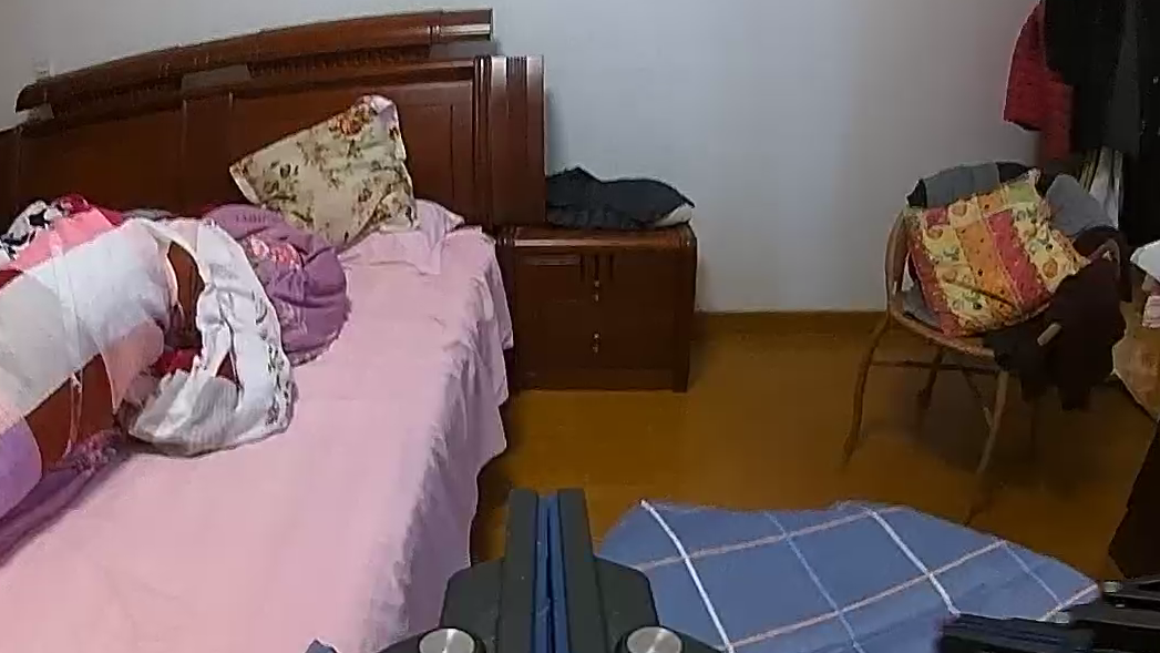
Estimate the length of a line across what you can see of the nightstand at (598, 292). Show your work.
Actual size: about 44.5 cm
Endpoints: (598, 231), (598, 387)
Size in the image = 387 - 231 = 156 px
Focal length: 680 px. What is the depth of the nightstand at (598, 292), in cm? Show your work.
Distance = focal length * actual size / size in the image = 680 * 44.5 / 156 = 194.0 cm
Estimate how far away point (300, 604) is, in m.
0.647
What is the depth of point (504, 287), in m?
1.842
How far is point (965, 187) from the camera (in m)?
1.507
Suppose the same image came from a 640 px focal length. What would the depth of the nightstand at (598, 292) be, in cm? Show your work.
Distance = focal length * actual size / size in the image = 640 * 44.5 / 156 = 182.6 cm
